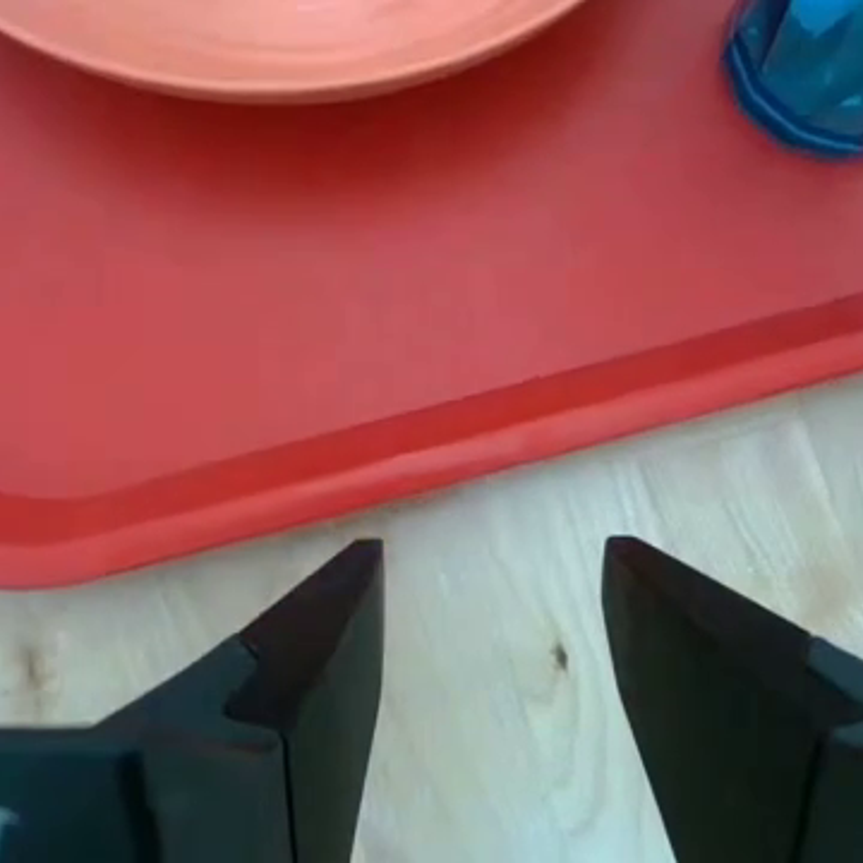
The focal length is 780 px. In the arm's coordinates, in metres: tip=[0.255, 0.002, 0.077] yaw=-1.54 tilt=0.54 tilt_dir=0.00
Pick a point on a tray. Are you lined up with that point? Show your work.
Tray: pixel (149, 324)
Spot straight below the gripper: (453, 570)
Offset right in the picture ≈ -0.076 m
Offset up in the picture ≈ 0.061 m
Picture right, in the arm's axes = (cos(yaw), sin(yaw)) = (cos(-1.54), sin(-1.54)) = (0.031, -1.000)
Picture up, in the arm's axes = (-sin(yaw), cos(yaw)) = (1.000, 0.031)
Move = offset right × picture right + offset up × picture up = -0.076 × (0.031, -1.000) + 0.061 × (1.000, 0.031) = (0.059, 0.078) m
New position = tip + move = (0.255, 0.002) + (0.059, 0.078) = (0.314, 0.080) m
Distance to move = √(0.059² + 0.078²) = 0.098 m
Lined up (within 0.02 m)? 0.098 ≥ 0.02, so no
